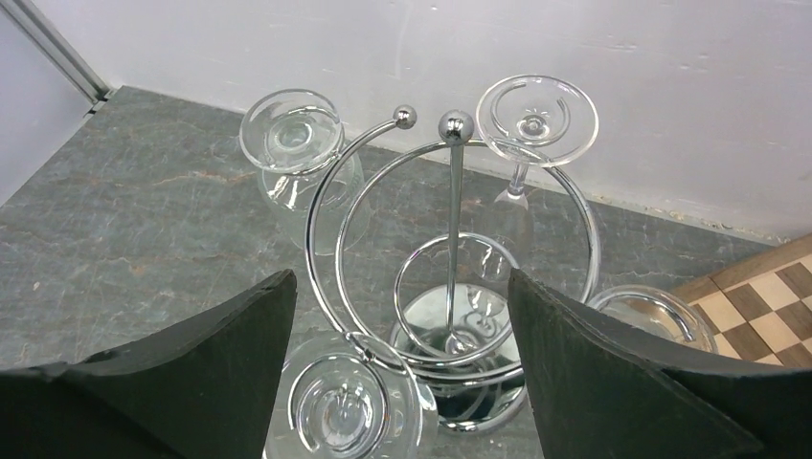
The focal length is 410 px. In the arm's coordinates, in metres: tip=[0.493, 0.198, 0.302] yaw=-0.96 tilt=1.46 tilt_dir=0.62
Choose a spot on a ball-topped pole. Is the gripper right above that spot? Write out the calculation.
Ball-topped pole: at (455, 126)
Going straight down, the gripper lands at: (425, 413)
Error right in the image ≈ 0.022 m
Error up in the image ≈ 0.049 m
Image right, in the arm's axes = (cos(yaw), sin(yaw)) = (cos(-0.96), sin(-0.96)) = (0.574, -0.819)
Image up, in the arm's axes = (-sin(yaw), cos(yaw)) = (0.819, 0.574)
Move = error right × image right + error up × image up = 0.022 × (0.574, -0.819) + 0.049 × (0.819, 0.574) = (0.053, 0.010) m
Goal = tip + move = (0.493, 0.198) + (0.053, 0.010) = (0.546, 0.208) m
Distance to move = √(0.053² + 0.010²) = 0.054 m
Lined up (within 0.02 m)? 0.054 ≥ 0.02, so no
